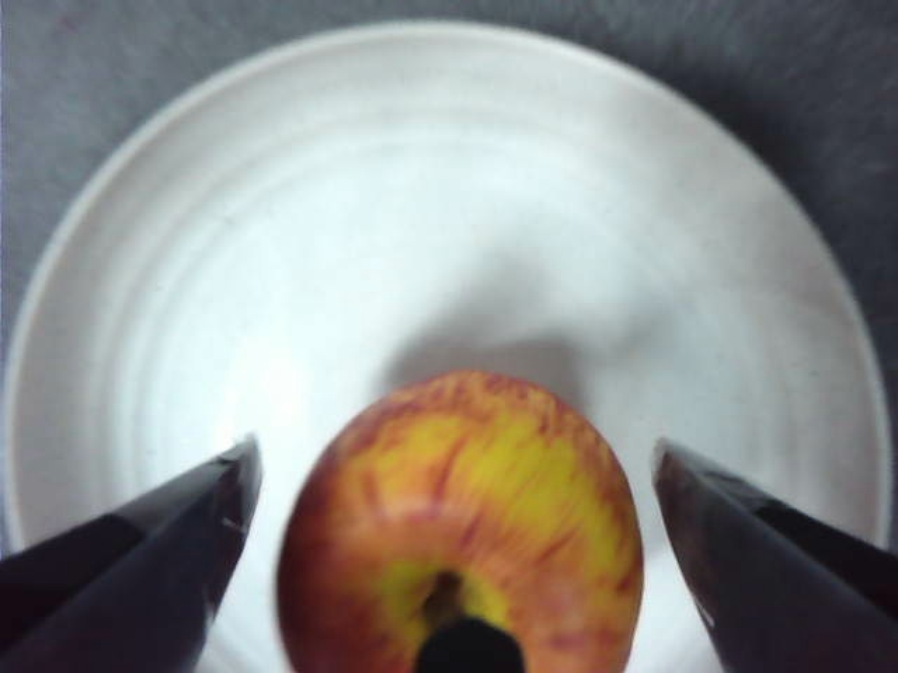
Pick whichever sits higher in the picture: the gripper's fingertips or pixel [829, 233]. Pixel [829, 233].
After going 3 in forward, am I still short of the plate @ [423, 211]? No.
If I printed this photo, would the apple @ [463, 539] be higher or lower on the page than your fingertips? Lower.
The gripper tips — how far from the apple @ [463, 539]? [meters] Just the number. 0.038
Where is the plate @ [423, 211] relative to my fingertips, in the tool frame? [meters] 0.009 left, 0.044 up, 0.044 forward
